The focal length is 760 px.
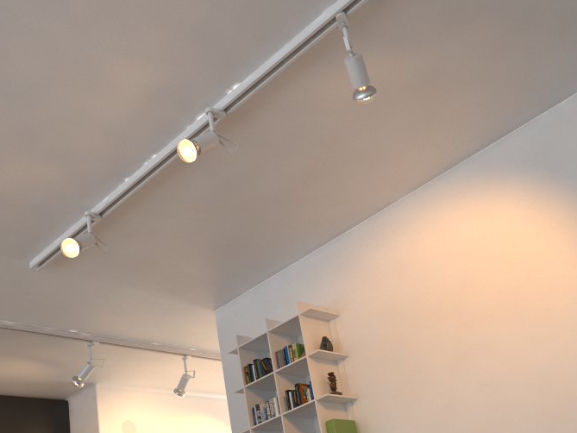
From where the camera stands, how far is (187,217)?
3.66m

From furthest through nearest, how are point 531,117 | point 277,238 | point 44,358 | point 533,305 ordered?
point 44,358, point 277,238, point 531,117, point 533,305

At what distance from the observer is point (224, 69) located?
111 inches

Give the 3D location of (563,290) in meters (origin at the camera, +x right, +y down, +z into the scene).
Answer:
(1.14, 0.30, 3.10)

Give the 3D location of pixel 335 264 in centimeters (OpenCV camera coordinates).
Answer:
(25, 25, 405)

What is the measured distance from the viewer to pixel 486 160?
3538 millimetres

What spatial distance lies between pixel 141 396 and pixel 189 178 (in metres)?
2.81

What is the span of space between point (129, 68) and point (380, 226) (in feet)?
5.38

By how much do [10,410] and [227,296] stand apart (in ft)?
6.44

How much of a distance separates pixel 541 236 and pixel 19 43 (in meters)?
2.15

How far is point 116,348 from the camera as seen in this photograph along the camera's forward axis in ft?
16.2

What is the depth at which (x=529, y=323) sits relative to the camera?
3.17 meters

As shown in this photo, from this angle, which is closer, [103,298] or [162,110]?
[162,110]

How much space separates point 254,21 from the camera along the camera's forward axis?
2.64 metres

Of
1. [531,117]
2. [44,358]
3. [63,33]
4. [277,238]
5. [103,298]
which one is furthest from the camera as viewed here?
[44,358]

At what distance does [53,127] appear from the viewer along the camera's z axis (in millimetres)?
2938

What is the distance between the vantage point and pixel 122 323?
15.1 ft

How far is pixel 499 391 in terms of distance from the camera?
125 inches

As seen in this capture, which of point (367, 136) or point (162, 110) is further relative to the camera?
point (367, 136)

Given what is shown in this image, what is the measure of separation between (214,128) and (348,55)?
0.56m

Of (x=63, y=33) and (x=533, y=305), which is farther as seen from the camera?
(x=533, y=305)

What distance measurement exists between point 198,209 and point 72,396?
2.67m

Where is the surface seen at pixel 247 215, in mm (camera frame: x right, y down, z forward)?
(-200, -4, 3733)
